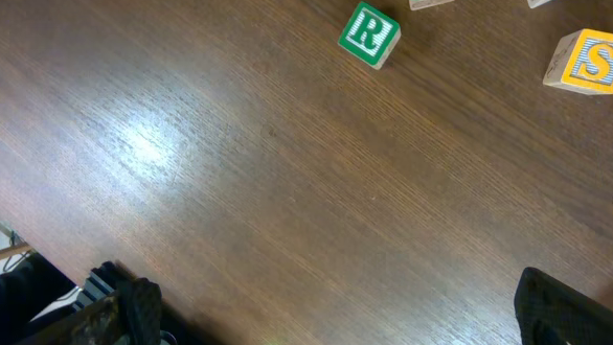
If a sideways scanning beam hits the yellow-faced cube seen at (593,58) after the green-faced cube seen at (372,32), is it travelling toward the right or left?
right
If this photo were mirrored by mistake, on which side of the green-faced cube seen at (372,32) would the yellow-faced cube seen at (593,58) appear, left or right?
left
